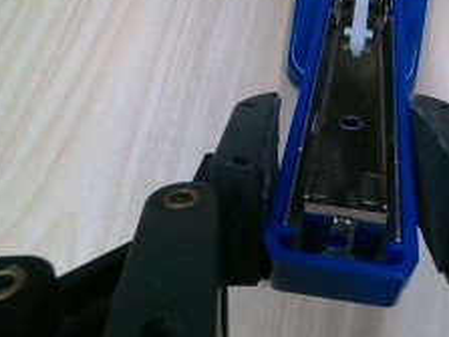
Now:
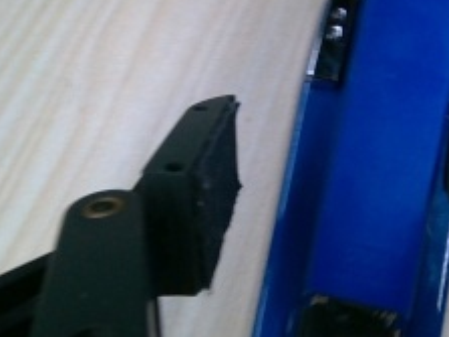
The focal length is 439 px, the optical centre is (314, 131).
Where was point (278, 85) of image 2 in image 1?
out of view
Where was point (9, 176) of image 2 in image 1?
[81, 1]
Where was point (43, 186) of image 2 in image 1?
[110, 4]
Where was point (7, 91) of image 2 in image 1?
out of view
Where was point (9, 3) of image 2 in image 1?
out of view
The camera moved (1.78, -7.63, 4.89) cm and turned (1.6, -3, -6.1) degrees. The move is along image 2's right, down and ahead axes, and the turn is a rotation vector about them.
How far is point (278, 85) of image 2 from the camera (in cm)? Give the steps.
In image 1: out of view, so can't triangulate
Estimated depth ≈ 15.6 cm
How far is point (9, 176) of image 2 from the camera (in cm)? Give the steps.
In image 1: (81, 1)
Lens distortion: small
Without the rotation = (81, 1) rotated by (-1.6, 3, 6.1) degrees = (125, -5)
Shift in y = -5 − 176 = -181 px
Pixels from centre = -5 − 131 = -136 px
Depth = (focal length × move down − pixels from centre × move ahead) / shift = (439 × (-7.63) − (-136) × 4.89) / (-181) = (-3349.57 − (-665.04)) / (-181) = -2684.53 / (-181) = 14.8 cm
